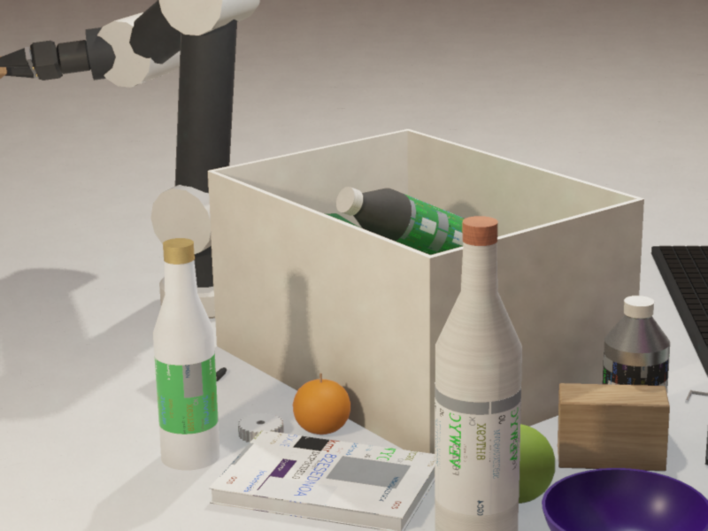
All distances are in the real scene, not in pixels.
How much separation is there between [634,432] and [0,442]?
65.5 cm

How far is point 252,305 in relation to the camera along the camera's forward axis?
171.2 centimetres

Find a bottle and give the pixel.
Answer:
(403,219)

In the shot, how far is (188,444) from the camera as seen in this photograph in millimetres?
1486

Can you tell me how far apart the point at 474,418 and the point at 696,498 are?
8.57 inches

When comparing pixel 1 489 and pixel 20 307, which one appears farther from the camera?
pixel 20 307

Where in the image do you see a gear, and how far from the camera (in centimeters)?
(258, 424), 157.1 centimeters

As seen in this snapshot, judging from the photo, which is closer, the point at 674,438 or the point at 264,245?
the point at 674,438

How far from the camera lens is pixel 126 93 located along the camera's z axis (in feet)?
10.193

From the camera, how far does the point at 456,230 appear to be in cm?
172.8

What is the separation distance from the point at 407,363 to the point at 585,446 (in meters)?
0.194

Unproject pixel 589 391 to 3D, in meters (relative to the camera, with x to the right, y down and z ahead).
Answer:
(0.235, 0.126, 1.485)

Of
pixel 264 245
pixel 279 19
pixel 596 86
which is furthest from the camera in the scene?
pixel 279 19

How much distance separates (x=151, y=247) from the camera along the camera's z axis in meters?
2.157

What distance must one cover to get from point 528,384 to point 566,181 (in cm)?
25.6

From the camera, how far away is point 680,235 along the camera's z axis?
216.8 centimetres

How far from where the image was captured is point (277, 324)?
1.677 m

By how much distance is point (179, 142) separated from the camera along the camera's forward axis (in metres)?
1.842

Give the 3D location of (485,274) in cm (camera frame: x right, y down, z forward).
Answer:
(11.2, 0.8, 126.7)
